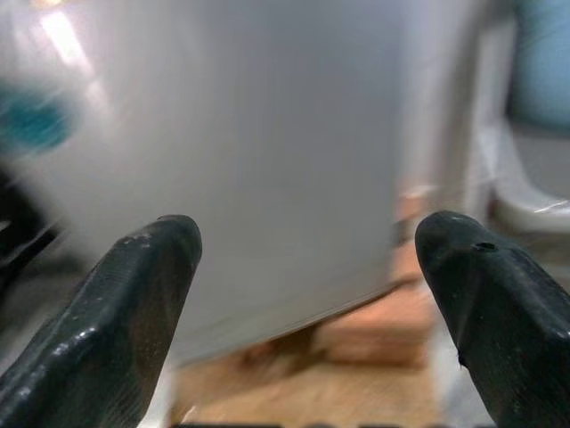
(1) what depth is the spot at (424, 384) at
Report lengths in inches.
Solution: Approximately 30.7 in.
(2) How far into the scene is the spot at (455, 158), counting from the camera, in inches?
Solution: Approximately 38.0 in.
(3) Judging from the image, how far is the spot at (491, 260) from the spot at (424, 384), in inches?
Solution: Approximately 32.9 in.
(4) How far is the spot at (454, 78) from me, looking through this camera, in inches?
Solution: Approximately 34.0 in.
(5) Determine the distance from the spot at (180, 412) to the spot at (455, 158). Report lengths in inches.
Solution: Approximately 36.7 in.
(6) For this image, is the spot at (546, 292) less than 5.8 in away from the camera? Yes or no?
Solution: Yes.
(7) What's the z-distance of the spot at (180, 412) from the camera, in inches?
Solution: Approximately 31.9 in.
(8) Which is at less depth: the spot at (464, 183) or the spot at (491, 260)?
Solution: The spot at (491, 260).
